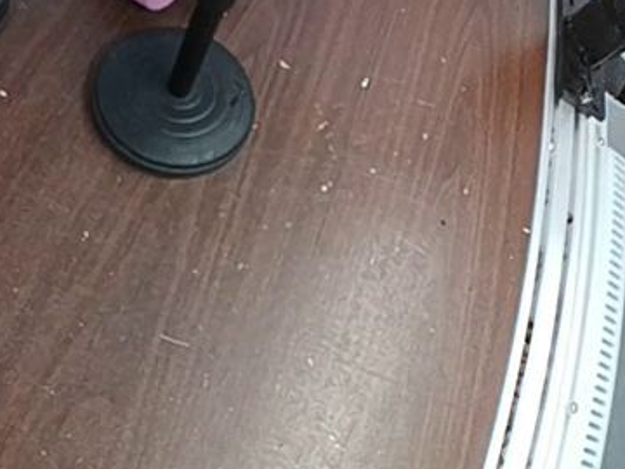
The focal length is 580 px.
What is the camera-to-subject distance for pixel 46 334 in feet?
1.02

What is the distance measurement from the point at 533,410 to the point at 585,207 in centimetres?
20.4

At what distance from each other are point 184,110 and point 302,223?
10.9 centimetres

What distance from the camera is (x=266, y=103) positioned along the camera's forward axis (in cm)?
41.2

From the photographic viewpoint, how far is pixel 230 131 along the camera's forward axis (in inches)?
14.85

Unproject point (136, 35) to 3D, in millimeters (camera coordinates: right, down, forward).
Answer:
(-119, -135, 370)

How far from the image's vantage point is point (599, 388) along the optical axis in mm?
462

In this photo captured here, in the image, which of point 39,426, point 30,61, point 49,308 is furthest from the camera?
point 30,61

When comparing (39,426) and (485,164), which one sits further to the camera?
(485,164)

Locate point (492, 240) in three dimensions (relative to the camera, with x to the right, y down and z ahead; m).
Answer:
(0.145, 0.006, 0.458)

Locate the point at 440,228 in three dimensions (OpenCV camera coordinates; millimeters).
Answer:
(98, -4, 441)

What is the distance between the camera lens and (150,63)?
365 mm

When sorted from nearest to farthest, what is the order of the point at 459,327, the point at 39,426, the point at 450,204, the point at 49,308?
the point at 39,426 → the point at 49,308 → the point at 459,327 → the point at 450,204

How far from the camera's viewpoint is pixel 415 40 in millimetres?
493

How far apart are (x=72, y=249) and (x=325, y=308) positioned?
166 mm

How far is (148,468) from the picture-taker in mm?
311

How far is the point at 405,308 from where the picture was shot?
1.340ft

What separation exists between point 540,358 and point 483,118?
0.21 meters

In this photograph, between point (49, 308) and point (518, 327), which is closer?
point (49, 308)

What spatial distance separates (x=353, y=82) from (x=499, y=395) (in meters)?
0.27

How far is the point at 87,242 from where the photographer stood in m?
0.34

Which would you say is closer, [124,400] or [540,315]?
[124,400]

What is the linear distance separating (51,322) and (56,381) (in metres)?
0.04
